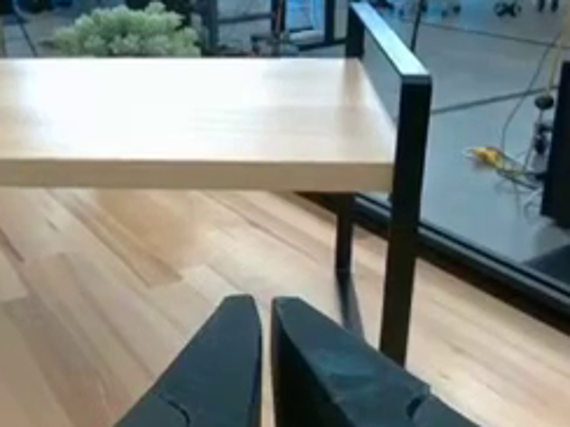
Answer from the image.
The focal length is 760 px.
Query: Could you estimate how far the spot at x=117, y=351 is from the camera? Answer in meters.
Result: 0.420 meters
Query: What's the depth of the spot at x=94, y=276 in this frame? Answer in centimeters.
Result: 50.5 centimeters
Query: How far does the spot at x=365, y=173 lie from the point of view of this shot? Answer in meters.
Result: 0.285 meters
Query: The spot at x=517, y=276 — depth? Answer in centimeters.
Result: 48.7 centimeters
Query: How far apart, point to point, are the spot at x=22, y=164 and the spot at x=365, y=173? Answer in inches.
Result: 5.1 inches
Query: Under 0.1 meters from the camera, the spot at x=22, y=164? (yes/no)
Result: no
